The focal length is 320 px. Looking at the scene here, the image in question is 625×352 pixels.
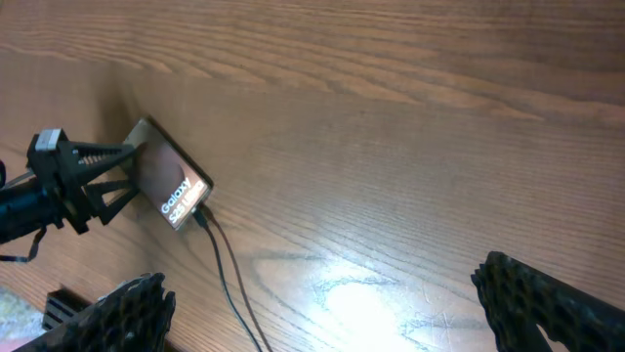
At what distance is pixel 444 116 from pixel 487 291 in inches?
9.80

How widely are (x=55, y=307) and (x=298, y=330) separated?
0.428 m

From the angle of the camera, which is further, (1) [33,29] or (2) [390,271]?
(1) [33,29]

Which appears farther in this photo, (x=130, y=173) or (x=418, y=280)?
(x=130, y=173)

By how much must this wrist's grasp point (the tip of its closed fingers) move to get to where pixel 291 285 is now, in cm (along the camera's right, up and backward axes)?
(-2.1, -9.3, -27.1)

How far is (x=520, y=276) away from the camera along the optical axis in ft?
0.258

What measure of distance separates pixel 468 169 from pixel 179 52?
403 mm

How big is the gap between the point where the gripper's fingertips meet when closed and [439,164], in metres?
0.252

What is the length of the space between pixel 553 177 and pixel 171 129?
17.64 inches

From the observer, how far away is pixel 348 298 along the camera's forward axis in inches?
13.36

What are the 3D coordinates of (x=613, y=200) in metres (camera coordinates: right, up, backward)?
(0.248, -0.021, -0.256)

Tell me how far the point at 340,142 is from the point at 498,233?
176mm

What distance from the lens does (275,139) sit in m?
0.380

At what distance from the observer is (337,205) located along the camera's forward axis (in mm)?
348

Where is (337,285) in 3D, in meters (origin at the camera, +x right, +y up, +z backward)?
(0.030, -0.120, -0.345)

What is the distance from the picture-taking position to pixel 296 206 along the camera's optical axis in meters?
0.367

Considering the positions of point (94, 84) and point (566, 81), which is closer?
point (566, 81)

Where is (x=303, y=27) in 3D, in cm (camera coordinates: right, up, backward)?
(-0.7, 17.2, -37.1)

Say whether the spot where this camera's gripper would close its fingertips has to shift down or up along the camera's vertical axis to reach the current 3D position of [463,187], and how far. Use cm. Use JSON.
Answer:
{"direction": "up", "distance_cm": 2.3}

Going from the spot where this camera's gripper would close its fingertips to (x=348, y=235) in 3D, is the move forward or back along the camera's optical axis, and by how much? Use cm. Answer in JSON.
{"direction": "forward", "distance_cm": 24.7}

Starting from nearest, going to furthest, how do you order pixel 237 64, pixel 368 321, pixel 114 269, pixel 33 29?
1. pixel 368 321
2. pixel 237 64
3. pixel 114 269
4. pixel 33 29

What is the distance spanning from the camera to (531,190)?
0.911ft

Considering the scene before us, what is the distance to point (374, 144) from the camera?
1.095 ft

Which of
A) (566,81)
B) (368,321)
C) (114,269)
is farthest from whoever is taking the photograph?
(114,269)

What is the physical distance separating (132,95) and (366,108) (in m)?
0.365

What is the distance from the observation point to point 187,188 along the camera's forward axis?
0.420 meters

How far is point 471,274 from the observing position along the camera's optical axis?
0.294 metres
